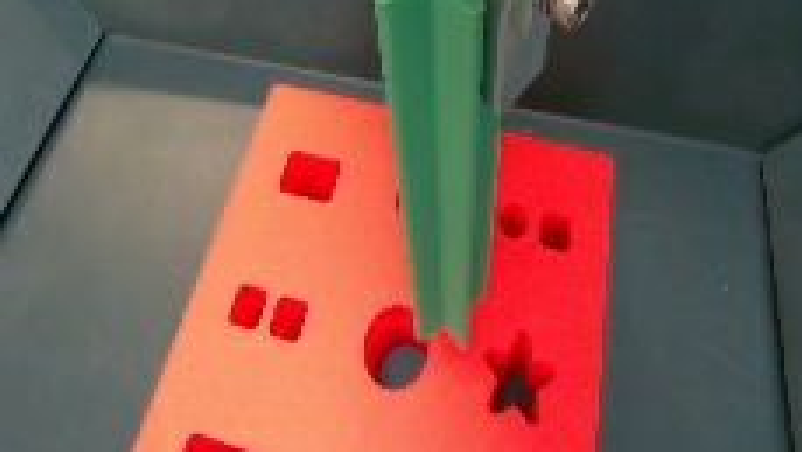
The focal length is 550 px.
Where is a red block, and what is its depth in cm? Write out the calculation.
Position in the image: (281, 450)
Edge pixels: (175, 340), (602, 365)
Span in the image = sqrt((602 - 175)^2 + (365 - 340)^2) = 428 px
Actual span ≈ 23.6 cm
Depth = focal length * actual span / span in the image = 550 * 23.6 / 428 = 30.3 cm
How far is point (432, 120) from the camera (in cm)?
15.0
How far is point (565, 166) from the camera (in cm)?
34.5
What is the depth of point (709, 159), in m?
0.40
